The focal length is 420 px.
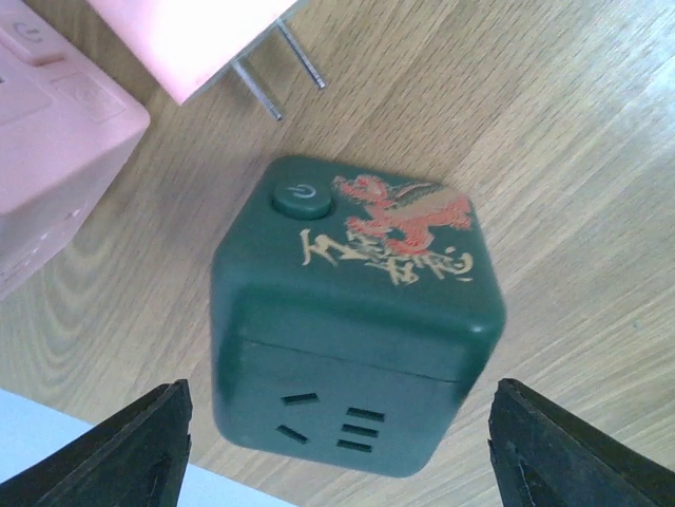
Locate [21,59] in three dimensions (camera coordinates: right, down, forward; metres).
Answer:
(-0.068, -0.043, 0.089)

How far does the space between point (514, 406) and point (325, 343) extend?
41mm

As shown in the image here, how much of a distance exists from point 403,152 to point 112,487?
9.7cm

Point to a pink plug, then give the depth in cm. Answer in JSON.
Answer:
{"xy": [185, 32], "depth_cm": 7.6}

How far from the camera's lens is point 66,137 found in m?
0.09

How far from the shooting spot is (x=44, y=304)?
0.547 feet

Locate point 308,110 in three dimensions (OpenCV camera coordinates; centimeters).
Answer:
(-0.7, -3.9, 10.9)

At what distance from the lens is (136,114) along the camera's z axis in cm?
10.9

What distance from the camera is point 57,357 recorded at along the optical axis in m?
0.19

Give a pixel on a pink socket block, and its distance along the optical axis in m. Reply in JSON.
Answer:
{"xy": [47, 137], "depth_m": 0.084}

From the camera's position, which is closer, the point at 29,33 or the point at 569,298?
the point at 29,33

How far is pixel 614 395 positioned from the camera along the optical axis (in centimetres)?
15.9

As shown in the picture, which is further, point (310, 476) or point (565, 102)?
point (310, 476)

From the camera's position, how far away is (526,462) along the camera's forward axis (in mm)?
79

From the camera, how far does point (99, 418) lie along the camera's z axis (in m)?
0.21

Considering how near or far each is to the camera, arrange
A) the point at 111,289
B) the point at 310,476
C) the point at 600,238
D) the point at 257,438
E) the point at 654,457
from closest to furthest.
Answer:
the point at 257,438
the point at 600,238
the point at 111,289
the point at 654,457
the point at 310,476

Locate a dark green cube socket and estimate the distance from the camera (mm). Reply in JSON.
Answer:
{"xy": [359, 317], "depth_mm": 73}

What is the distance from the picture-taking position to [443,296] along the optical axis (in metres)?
0.08

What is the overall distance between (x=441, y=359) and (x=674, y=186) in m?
0.09

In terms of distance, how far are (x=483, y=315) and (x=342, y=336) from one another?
1.02 inches
